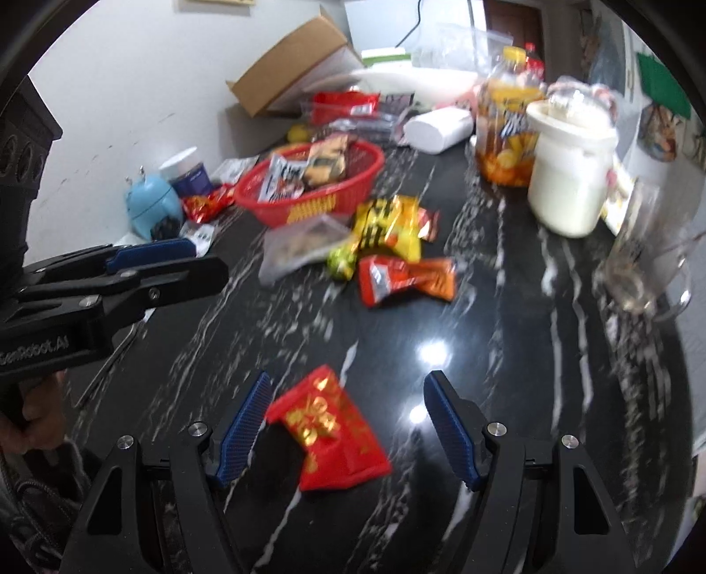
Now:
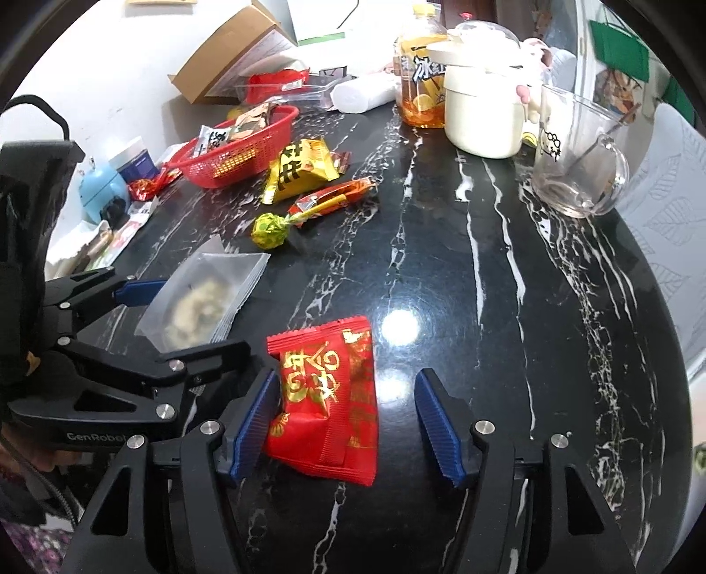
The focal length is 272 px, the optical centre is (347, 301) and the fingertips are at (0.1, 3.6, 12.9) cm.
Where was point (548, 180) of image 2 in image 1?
[617, 269]
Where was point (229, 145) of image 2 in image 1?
[308, 190]
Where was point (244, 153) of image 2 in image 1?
[324, 200]
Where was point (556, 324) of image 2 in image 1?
[605, 428]
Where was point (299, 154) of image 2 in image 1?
[389, 216]
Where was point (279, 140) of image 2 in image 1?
[361, 188]
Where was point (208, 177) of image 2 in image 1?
[280, 220]
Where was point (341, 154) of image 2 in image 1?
[430, 214]
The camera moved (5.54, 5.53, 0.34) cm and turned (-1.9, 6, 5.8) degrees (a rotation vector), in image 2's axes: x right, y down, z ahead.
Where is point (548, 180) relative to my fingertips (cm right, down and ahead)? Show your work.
Match in image 1: (617, 269)
Lens distortion: too large to triangulate
Depth by eye ≈ 17.5 cm
Right of the camera ≈ 17.9 cm
Down from the camera ≈ -10.8 cm
Offset = (right, down, depth) - fingertips = (17.9, -10.8, 17.5) - (0.1, 3.6, 12.9) = (17.8, -14.4, 4.6) cm
Is that point where the fingertips would close? no
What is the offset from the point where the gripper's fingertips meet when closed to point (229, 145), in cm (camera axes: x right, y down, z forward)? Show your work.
Match in image 1: (308, 190)
Lens distortion: too large to triangulate
Depth by eye ≈ 21.9 cm
Right of the camera ≈ -11.7 cm
Down from the camera ≈ -15.5 cm
Offset = (right, down, depth) - fingertips = (-11.7, -15.5, 21.9) - (0.1, 3.6, 12.9) = (-11.8, -19.1, 9.0) cm
Is that point where the fingertips would close? no
